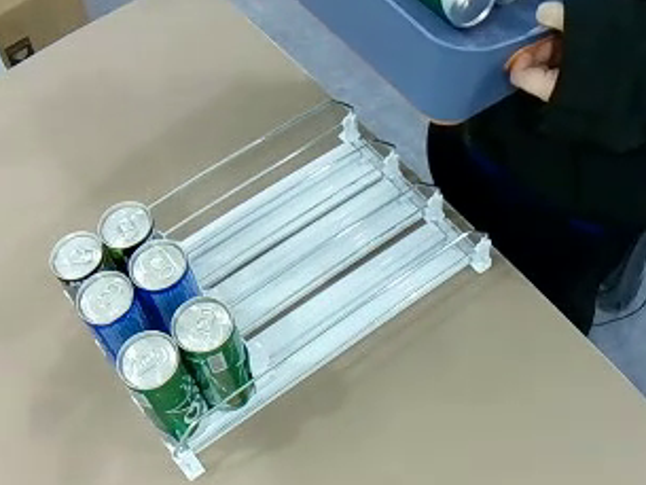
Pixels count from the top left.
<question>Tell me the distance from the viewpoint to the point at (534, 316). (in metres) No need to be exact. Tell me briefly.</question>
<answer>The camera is 0.75m from the point at (534, 316).</answer>
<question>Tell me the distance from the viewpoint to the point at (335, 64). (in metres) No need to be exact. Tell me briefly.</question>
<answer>The camera is 2.21m from the point at (335, 64).</answer>
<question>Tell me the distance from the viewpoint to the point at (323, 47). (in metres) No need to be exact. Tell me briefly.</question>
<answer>The camera is 2.25m from the point at (323, 47).</answer>
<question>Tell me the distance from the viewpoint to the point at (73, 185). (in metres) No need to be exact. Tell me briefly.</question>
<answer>The camera is 0.89m from the point at (73, 185).</answer>
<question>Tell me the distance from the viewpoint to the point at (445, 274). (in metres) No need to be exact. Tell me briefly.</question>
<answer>The camera is 0.78m from the point at (445, 274).</answer>
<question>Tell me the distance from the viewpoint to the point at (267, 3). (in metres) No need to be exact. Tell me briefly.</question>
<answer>The camera is 2.38m from the point at (267, 3).</answer>
